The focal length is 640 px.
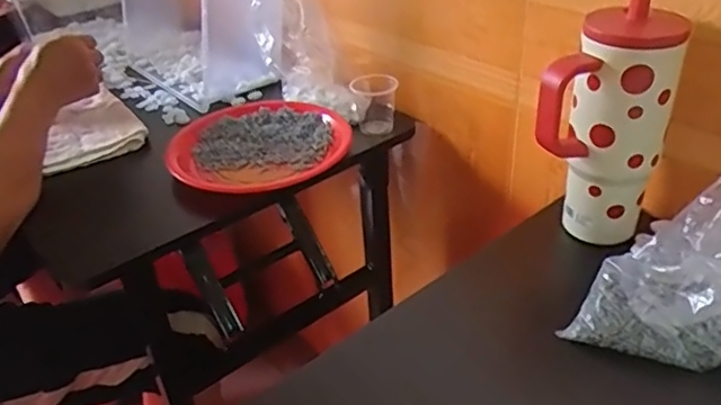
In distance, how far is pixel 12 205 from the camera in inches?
29.37

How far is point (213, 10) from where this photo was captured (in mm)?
926

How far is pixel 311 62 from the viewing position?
1.00 metres

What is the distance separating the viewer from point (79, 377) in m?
0.89

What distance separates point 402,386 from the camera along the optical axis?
529mm

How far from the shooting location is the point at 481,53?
0.81 metres

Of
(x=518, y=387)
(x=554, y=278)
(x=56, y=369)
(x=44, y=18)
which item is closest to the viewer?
(x=518, y=387)

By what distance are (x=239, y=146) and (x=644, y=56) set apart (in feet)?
1.77

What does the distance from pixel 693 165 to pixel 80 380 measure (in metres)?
0.83

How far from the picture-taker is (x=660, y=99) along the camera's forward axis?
0.55m

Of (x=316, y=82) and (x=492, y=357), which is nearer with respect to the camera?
(x=492, y=357)

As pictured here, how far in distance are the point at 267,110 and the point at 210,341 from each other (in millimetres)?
374

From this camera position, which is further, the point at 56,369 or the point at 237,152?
the point at 56,369

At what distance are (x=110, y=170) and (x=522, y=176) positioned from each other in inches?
21.99

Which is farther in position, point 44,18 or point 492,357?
point 44,18

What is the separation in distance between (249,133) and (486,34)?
34.9cm

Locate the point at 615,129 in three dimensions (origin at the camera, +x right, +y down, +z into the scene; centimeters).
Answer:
(22.4, -6.4, 56.0)

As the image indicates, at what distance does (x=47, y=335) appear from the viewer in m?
0.89

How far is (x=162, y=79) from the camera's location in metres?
1.09

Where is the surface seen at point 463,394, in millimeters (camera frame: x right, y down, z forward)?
(89, 167, 552)

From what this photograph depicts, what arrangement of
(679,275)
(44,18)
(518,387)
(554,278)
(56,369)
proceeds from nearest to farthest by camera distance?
(679,275) → (518,387) → (554,278) → (56,369) → (44,18)

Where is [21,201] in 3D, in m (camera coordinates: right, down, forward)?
(-0.401, -0.001, 0.754)

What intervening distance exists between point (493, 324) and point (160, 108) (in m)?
0.66
